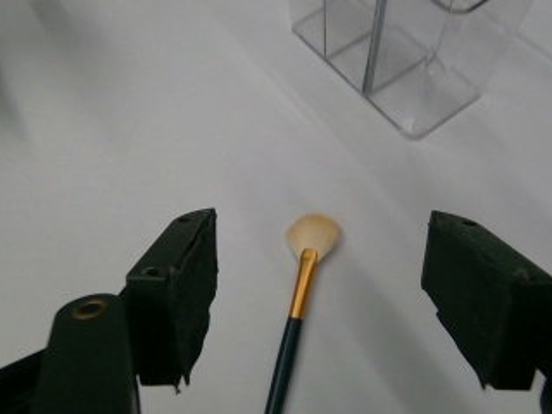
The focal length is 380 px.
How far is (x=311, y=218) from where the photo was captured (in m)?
0.20

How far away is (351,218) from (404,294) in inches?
1.87

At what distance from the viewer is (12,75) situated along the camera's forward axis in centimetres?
28.7

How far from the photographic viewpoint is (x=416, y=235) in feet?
0.64

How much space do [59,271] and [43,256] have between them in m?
0.02

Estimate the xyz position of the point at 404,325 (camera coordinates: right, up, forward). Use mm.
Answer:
(62, -56, 177)

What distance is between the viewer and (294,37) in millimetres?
263

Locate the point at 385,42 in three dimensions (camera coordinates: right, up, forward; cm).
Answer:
(5.4, 8.1, 18.2)

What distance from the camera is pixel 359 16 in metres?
0.19

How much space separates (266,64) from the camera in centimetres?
25.6

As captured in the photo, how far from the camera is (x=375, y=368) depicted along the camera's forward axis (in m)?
0.17

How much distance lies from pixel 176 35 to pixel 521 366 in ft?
0.95

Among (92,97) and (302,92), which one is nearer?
(302,92)

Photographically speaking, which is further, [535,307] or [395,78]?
[395,78]

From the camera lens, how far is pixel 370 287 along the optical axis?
186 millimetres

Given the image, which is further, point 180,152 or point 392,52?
point 180,152

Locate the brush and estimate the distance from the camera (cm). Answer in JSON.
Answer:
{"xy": [304, 292], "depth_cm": 18.3}

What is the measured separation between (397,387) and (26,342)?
190 mm
